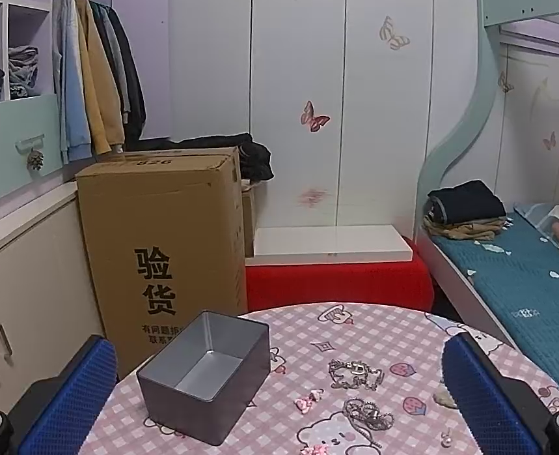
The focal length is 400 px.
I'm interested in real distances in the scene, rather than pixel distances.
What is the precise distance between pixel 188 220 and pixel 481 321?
3.135ft

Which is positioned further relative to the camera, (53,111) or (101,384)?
(53,111)

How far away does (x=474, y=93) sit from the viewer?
63.66 inches

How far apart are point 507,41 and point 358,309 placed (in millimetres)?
1634

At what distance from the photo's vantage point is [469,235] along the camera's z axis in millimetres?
1546

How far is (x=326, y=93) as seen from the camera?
1.655 meters

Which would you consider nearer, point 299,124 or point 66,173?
point 66,173

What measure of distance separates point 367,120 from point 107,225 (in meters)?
1.163

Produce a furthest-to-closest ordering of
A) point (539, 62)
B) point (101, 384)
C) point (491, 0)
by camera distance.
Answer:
1. point (539, 62)
2. point (491, 0)
3. point (101, 384)

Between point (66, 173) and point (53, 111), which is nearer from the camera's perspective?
point (53, 111)

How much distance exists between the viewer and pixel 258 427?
39.3cm

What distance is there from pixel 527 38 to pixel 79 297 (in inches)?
83.60

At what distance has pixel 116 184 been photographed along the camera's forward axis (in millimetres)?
1032

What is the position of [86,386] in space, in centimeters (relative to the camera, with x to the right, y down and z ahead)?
(-5.0, 4.1, 9.0)

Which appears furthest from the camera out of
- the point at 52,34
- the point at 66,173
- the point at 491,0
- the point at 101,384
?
the point at 491,0

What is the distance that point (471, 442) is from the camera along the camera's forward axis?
1.133ft

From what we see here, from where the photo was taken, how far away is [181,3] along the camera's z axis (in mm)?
1501

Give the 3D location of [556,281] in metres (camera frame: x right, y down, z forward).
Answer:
(0.993, 0.194, 1.187)

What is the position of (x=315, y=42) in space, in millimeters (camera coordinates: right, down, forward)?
(153, -783, 1574)

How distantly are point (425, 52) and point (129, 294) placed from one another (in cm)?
153.3

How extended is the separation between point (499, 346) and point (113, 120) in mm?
1264

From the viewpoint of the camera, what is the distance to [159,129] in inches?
64.17

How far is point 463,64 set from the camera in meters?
1.587
